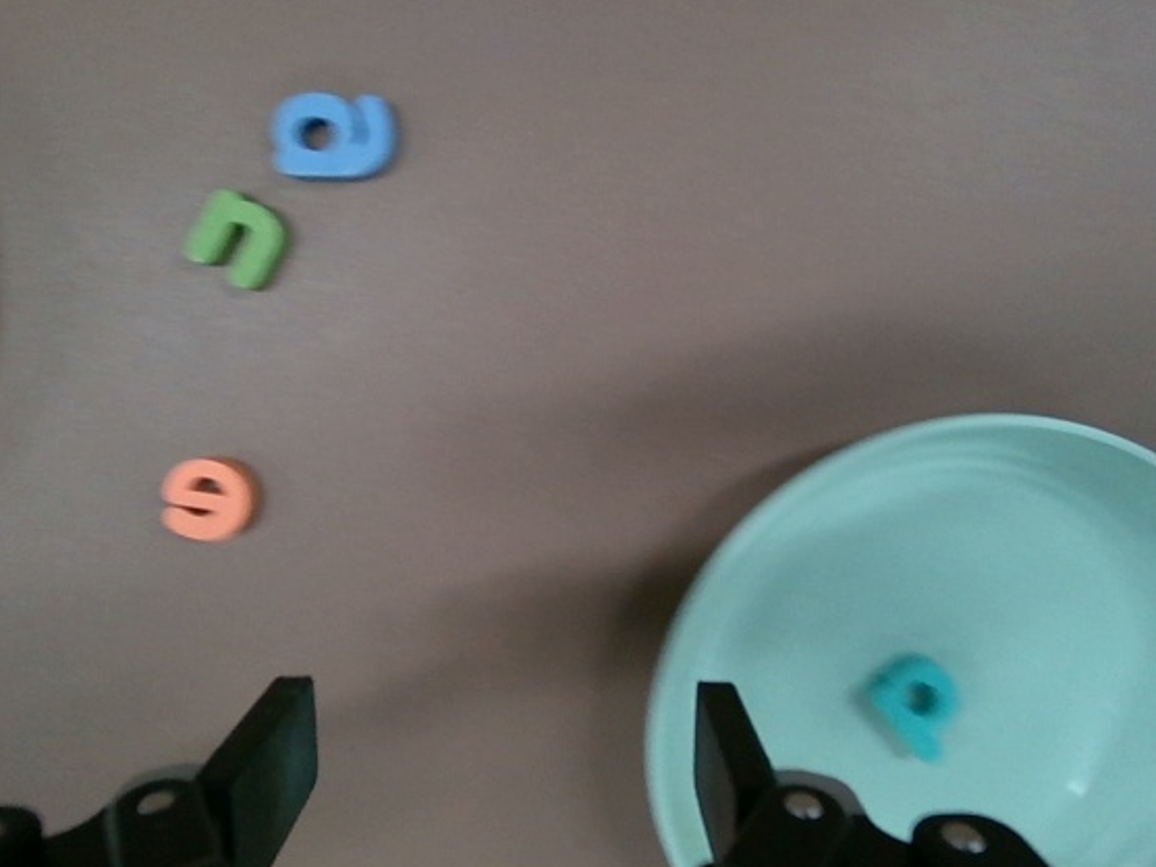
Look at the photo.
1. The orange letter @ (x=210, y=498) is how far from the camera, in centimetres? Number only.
24.6
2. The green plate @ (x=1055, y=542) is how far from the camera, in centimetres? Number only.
25.5
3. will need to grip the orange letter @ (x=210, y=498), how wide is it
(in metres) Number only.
0.028
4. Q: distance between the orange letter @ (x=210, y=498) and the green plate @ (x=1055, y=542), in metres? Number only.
0.267
